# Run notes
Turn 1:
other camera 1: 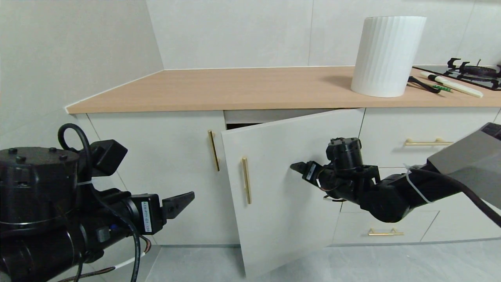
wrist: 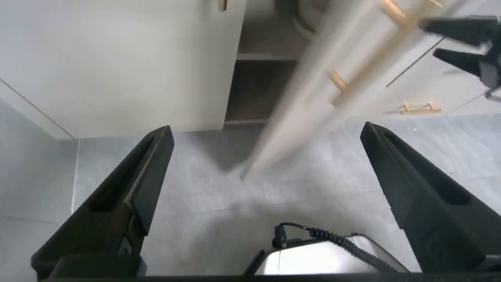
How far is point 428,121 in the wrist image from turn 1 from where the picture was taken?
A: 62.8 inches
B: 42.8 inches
B
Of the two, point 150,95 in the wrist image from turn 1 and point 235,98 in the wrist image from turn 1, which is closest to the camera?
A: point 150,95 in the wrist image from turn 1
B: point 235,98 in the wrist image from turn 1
A
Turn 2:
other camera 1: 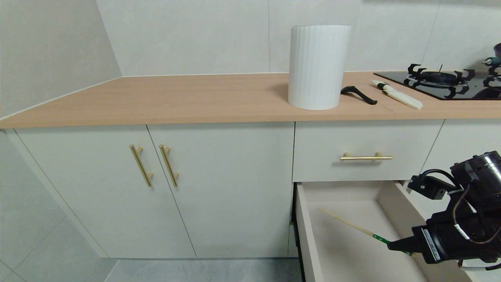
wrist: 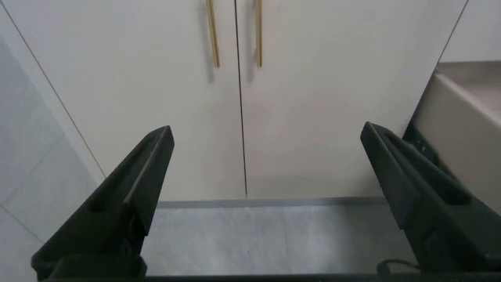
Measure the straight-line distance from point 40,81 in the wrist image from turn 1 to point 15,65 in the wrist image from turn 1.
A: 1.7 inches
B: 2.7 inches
A
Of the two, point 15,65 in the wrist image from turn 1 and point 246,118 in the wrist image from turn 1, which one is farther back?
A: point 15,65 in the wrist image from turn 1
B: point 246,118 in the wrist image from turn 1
B
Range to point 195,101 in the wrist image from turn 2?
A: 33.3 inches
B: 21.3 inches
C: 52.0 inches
B
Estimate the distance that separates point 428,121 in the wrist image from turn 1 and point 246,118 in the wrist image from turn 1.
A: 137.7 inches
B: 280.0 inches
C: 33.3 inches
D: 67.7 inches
C
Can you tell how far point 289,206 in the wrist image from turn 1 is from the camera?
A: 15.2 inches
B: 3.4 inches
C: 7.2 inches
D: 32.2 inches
D
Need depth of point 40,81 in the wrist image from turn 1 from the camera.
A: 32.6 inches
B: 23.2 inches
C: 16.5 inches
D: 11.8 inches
C
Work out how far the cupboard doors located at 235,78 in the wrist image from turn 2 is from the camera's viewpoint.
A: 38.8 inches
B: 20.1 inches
B
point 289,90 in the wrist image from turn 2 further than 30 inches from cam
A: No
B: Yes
A
